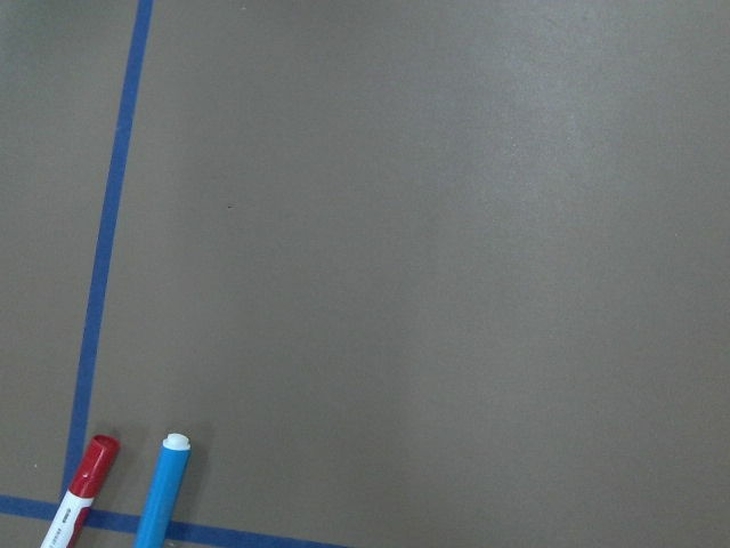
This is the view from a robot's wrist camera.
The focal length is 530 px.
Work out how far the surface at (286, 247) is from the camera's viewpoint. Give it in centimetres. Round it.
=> about 31 cm
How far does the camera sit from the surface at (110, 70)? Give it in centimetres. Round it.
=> about 33 cm
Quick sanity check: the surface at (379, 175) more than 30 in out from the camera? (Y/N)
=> N
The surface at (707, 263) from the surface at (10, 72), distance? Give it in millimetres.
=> about 440 mm
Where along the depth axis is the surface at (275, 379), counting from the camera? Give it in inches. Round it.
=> about 12 in
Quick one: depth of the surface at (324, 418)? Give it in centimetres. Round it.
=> about 30 cm
